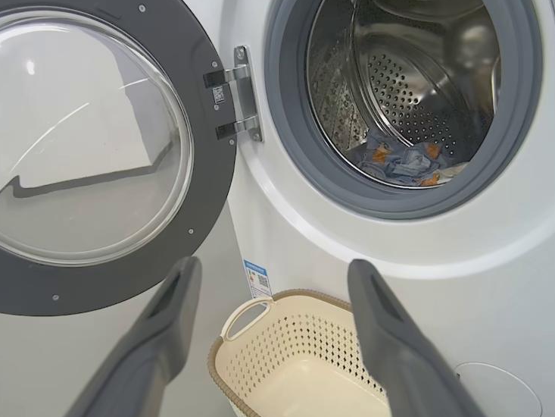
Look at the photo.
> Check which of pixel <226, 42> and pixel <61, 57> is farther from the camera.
pixel <226, 42>
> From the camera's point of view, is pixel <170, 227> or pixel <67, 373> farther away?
pixel <67, 373>
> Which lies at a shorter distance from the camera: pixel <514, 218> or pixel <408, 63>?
pixel <514, 218>
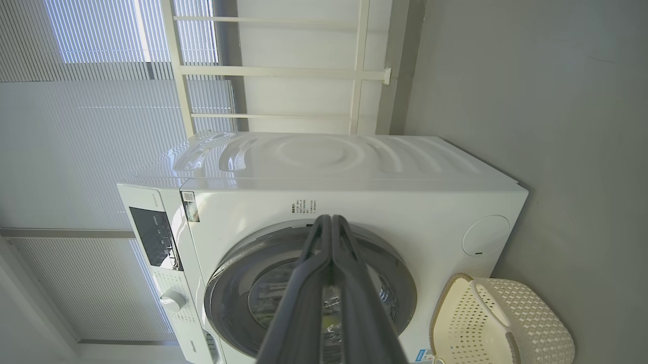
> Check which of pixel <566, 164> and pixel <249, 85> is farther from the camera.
pixel <249, 85>
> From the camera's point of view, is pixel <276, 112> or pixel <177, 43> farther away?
pixel <276, 112>
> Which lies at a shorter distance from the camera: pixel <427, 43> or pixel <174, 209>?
pixel <174, 209>
